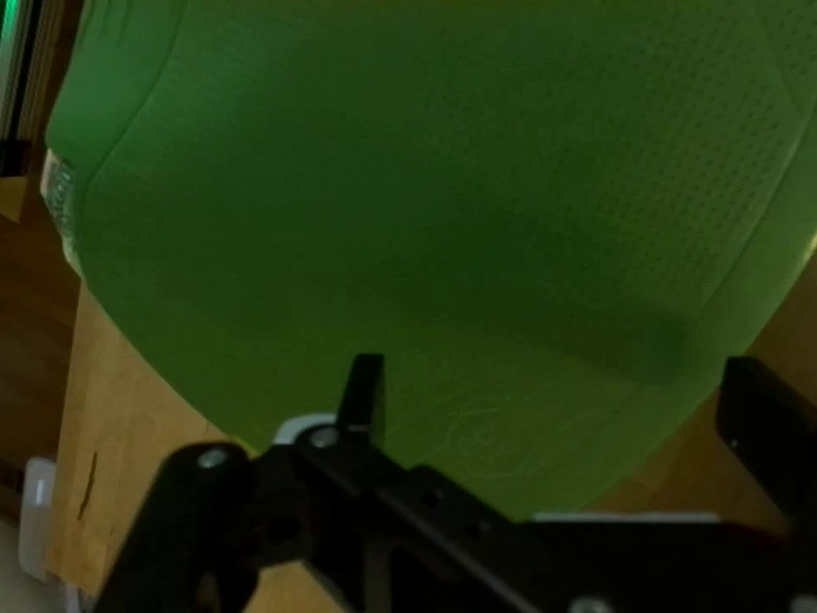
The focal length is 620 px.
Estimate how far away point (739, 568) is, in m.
0.086
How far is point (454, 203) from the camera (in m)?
0.169
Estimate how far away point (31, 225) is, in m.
1.712
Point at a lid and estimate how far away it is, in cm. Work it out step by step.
Pixel: (437, 188)
Edges: (67, 258), (807, 258)
Apparent span = 807 − 67 = 740 px
True span ≈ 21.7 cm
Depth = focal length × true span / apparent span = 620 × 21.7 / 740 = 18.2 cm
